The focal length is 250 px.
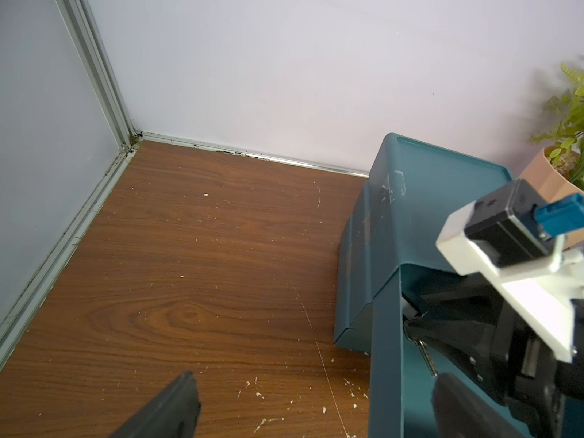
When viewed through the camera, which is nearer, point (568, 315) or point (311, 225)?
point (568, 315)

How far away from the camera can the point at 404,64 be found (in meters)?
0.482

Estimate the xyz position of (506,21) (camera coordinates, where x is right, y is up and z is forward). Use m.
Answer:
(0.375, 0.321, 0.420)

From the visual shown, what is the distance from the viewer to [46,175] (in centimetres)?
41.5

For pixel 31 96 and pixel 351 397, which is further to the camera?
pixel 31 96

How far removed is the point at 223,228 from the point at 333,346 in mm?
274

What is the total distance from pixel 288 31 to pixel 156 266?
0.441m

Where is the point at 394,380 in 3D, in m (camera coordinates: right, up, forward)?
(0.075, -0.110, 0.164)

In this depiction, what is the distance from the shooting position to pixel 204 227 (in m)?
0.466

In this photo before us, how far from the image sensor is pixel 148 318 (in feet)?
1.167

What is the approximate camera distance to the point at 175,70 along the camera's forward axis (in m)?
0.532

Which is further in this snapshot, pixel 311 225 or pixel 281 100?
pixel 281 100

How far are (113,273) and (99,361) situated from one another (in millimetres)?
120

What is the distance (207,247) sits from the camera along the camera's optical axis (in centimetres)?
44.0

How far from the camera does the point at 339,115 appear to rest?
56.8 cm

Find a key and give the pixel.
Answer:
(428, 358)

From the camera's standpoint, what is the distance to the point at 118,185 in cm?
50.4

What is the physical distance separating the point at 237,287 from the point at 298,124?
0.378m
